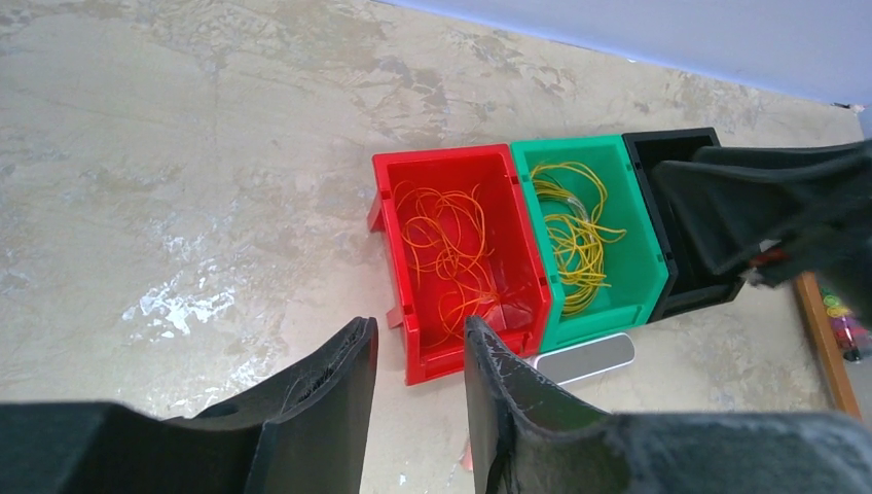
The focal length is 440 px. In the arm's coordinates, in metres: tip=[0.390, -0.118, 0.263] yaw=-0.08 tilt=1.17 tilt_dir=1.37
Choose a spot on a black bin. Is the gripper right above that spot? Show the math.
Black bin: at (694, 290)
Where the gripper would land: (353, 370)
Offset right in the picture ≈ 0.341 m
Offset up in the picture ≈ 0.084 m
Picture right, in the arm's axes = (cos(yaw), sin(yaw)) = (cos(-0.08), sin(-0.08)) = (0.997, -0.080)
Picture up, in the arm's axes = (-sin(yaw), cos(yaw)) = (0.080, 0.997)
Move = offset right * picture right + offset up * picture up = 0.341 * (0.997, -0.080) + 0.084 * (0.080, 0.997) = (0.347, 0.056) m
New position = tip + move = (0.390, -0.118) + (0.347, 0.056) = (0.737, -0.062) m
Length of the move = sqrt(0.347^2 + 0.056^2) = 0.351 m
Lined up (within 0.02 m)? 0.351 >= 0.02, so no
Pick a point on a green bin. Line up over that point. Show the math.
Green bin: at (637, 273)
Where the gripper would land: (353, 370)
Offset right in the picture ≈ 0.252 m
Offset up in the picture ≈ 0.089 m
Picture right, in the arm's axes = (cos(yaw), sin(yaw)) = (cos(-0.08), sin(-0.08)) = (0.997, -0.080)
Picture up, in the arm's axes = (-sin(yaw), cos(yaw)) = (0.080, 0.997)
Move = offset right * picture right + offset up * picture up = 0.252 * (0.997, -0.080) + 0.089 * (0.080, 0.997) = (0.258, 0.069) m
New position = tip + move = (0.390, -0.118) + (0.258, 0.069) = (0.648, -0.049) m
Length of the move = sqrt(0.258^2 + 0.069^2) = 0.267 m
Lined up to begin with (within 0.02 m)? 0.267 >= 0.02, so no
